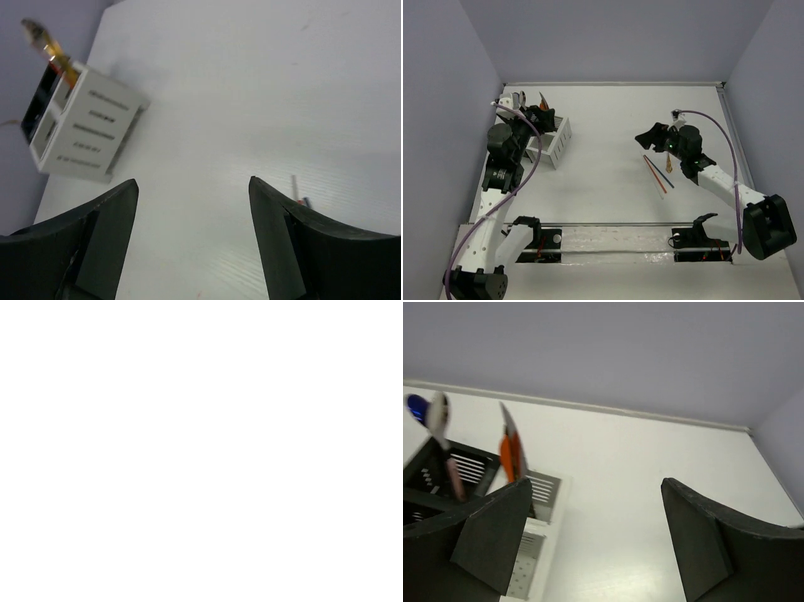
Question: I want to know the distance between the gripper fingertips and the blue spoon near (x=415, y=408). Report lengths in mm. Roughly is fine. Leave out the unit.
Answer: 294

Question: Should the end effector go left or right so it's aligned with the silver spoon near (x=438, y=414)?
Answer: left

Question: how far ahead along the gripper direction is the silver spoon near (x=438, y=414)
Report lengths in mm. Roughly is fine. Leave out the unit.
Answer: 156

